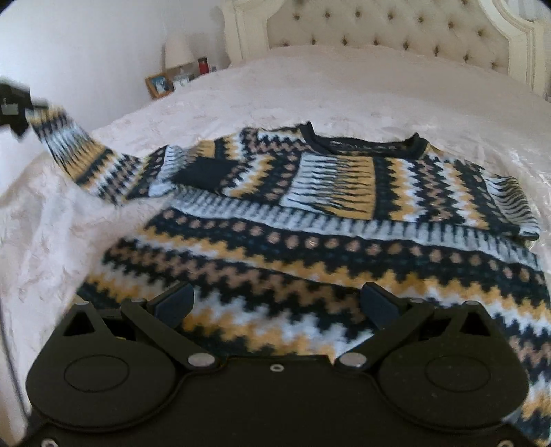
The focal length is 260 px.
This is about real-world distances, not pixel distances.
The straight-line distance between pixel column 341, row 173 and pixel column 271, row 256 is 5.4 inches.
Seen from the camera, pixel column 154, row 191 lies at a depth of 11.3 inches.
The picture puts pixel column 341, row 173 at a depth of 10.7 inches.
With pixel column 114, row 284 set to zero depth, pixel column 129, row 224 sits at 2.7 inches.
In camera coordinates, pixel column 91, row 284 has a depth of 7.0 inches.
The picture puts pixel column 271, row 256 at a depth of 7.6 inches.
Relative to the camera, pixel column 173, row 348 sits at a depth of 2.4 inches.
